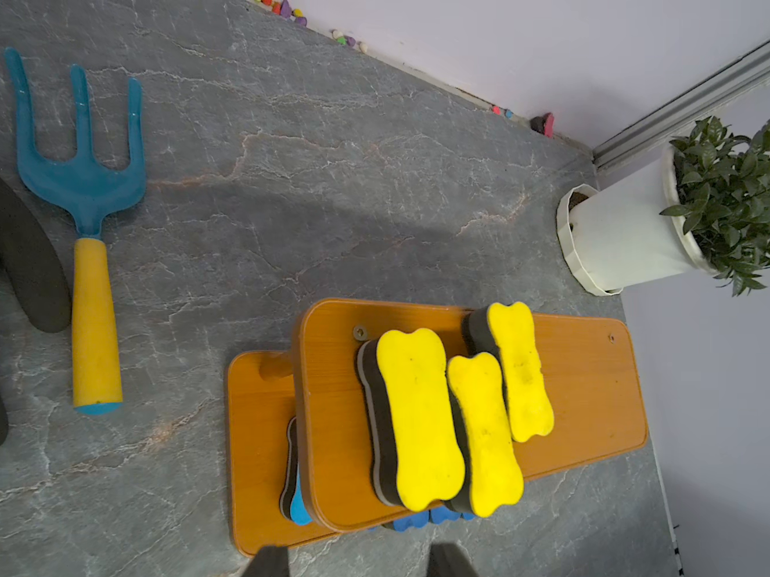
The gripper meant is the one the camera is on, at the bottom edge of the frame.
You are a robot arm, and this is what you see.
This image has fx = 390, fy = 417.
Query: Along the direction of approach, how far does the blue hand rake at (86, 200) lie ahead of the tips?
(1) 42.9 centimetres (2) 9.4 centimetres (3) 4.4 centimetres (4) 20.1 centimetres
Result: 4
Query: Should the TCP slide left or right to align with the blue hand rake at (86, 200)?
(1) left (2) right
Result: 1
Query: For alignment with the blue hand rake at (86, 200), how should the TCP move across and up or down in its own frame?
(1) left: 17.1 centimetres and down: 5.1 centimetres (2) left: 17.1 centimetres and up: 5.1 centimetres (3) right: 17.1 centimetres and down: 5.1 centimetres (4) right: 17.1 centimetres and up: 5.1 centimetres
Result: 2
